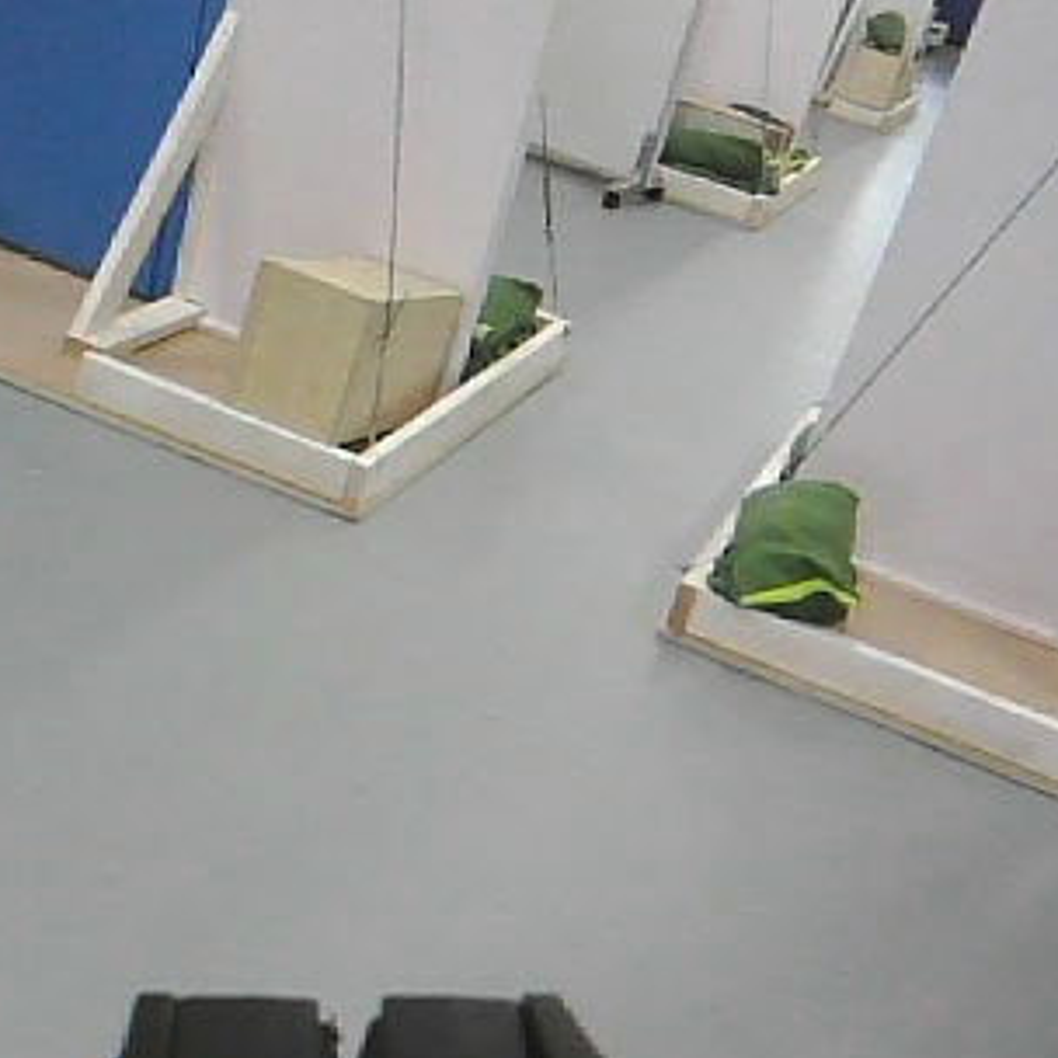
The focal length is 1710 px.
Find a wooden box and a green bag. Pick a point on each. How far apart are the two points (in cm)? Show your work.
Wooden box: pixel (321, 381), depth ≈ 277.7 cm
Green bag: pixel (784, 565), depth ≈ 256.3 cm
Offset across the image ≈ 76.1 cm
Depth offset = 277.7 - 256.3 = 21.4 cm
Straight-line distance = √(offset across the image² + depth offset²) = √(76.1² + 21.4²) = 79.1 cm
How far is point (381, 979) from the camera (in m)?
1.759
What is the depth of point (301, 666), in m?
2.290
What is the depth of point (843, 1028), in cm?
186.5
